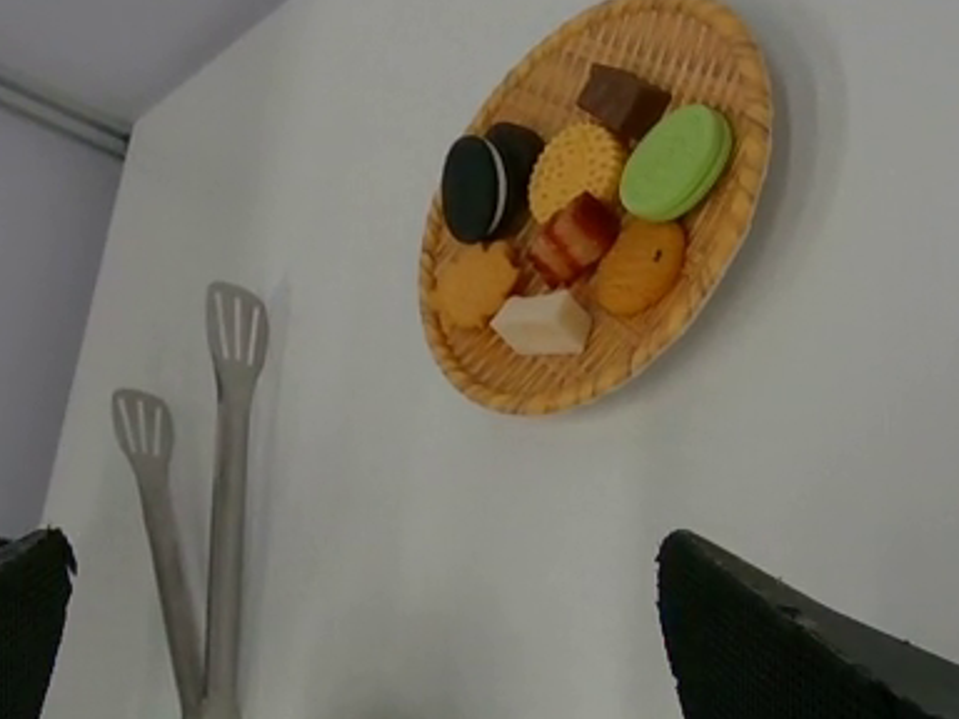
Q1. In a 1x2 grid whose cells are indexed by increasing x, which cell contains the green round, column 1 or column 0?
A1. Column 1

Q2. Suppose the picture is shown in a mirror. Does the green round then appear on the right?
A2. No

